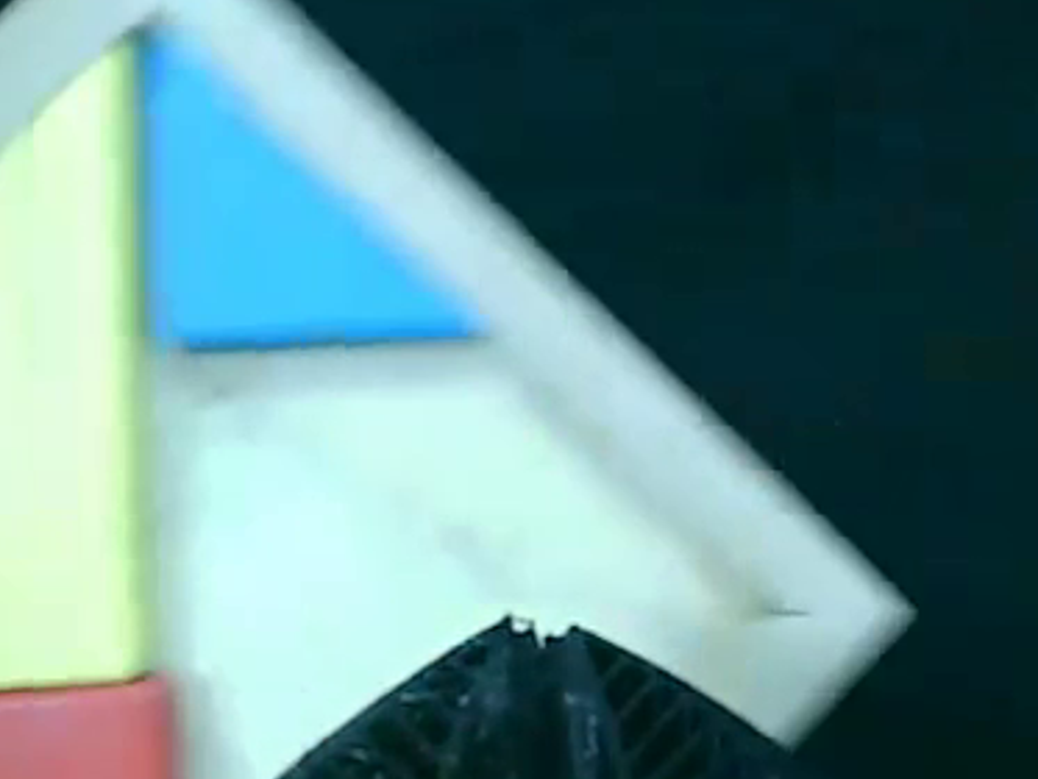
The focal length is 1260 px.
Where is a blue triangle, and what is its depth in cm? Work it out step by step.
Pixel: (254, 223)
Edges: (168, 338), (321, 177)
Span in pixels = √((321 − 168)² + (338 − 177)²) = 222 px
True span ≈ 2.5 cm
Distance = focal length × true span ÷ span in pixels = 1260 × 2.5 ÷ 222 = 14.2 cm
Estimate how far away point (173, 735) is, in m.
0.147
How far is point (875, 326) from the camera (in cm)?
15.7
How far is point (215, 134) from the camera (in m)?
0.145
